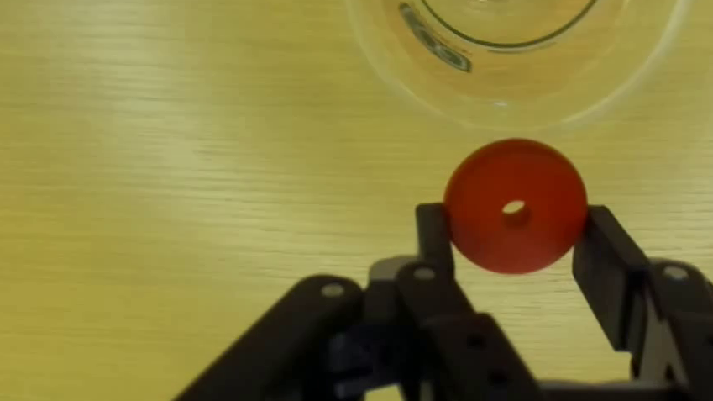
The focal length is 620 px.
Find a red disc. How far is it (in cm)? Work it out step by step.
Location: (517, 192)
Edge pixels: (449, 220), (585, 192)
Span in the image = √((585 − 449)² + (220 − 192)²) = 139 px
Physical span ≈ 3.5 cm
Depth = focal length × physical span ÷ span in the image = 620 × 3.5 ÷ 139 = 15.6 cm
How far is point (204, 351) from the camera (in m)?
0.372
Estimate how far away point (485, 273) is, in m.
0.339
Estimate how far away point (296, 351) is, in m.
0.100
